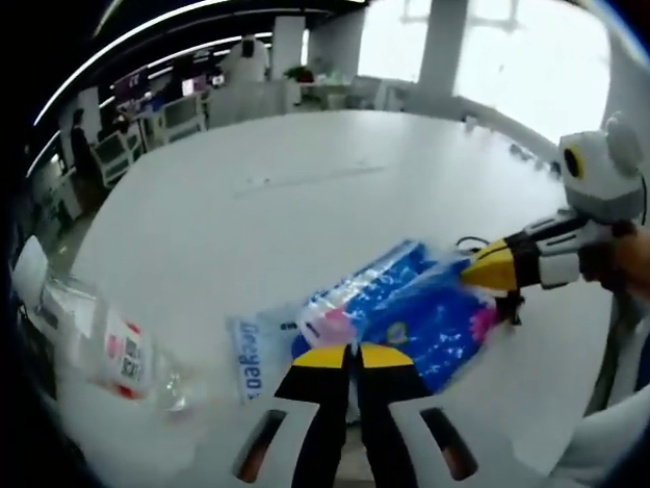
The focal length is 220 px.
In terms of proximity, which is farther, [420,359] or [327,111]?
[327,111]

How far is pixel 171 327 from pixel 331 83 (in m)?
3.32

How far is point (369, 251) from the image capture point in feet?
0.86

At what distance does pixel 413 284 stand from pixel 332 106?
308.9 cm

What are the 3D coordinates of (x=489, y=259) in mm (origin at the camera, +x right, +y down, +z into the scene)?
(122, 11, 132)

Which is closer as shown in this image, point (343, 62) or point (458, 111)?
point (458, 111)

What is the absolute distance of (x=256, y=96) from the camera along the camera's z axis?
955 mm

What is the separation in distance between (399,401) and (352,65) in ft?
16.19

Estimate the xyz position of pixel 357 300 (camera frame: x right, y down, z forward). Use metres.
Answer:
(0.021, 0.038, 0.145)

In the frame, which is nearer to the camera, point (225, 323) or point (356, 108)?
point (225, 323)

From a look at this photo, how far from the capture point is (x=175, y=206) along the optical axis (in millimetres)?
340

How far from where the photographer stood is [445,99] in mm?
1977

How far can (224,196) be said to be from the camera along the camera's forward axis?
0.35 metres

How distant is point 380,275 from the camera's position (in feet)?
0.54

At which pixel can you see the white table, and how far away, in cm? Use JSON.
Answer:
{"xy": [304, 202], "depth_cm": 33.4}

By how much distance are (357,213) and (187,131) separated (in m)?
2.38

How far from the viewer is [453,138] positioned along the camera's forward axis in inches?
27.56

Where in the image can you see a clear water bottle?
(110, 348)

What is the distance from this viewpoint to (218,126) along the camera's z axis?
97.4 centimetres
